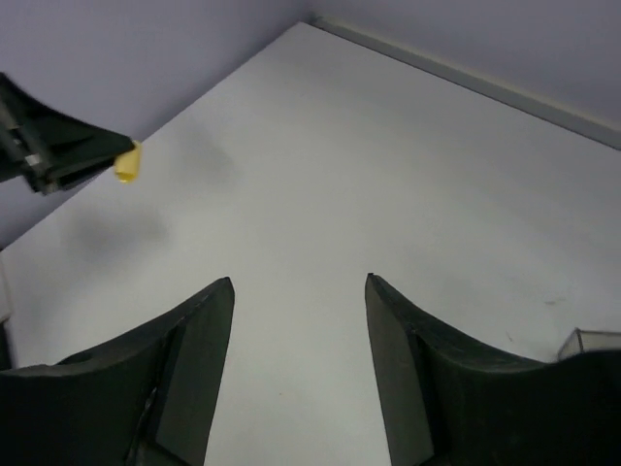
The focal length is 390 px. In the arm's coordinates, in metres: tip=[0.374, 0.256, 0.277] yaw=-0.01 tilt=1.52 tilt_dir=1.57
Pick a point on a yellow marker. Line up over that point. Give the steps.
Yellow marker: at (128, 162)
Going straight down, the gripper lands at: (384, 415)
Offset right in the image ≈ -0.205 m
Offset up in the image ≈ 0.214 m
Image right, in the arm's axes = (cos(yaw), sin(yaw)) = (cos(-0.01), sin(-0.01)) = (1.000, -0.010)
Image up, in the arm's axes = (-sin(yaw), cos(yaw)) = (0.010, 1.000)
Move = offset right × image right + offset up × image up = -0.205 × (1.000, -0.010) + 0.214 × (0.010, 1.000) = (-0.203, 0.216) m
New position = tip + move = (0.374, 0.256) + (-0.203, 0.216) = (0.171, 0.472) m
Length of the move = √((-0.203)² + 0.216²) = 0.296 m
Already lined up (within 0.02 m)? 0.296 ≥ 0.02, so no
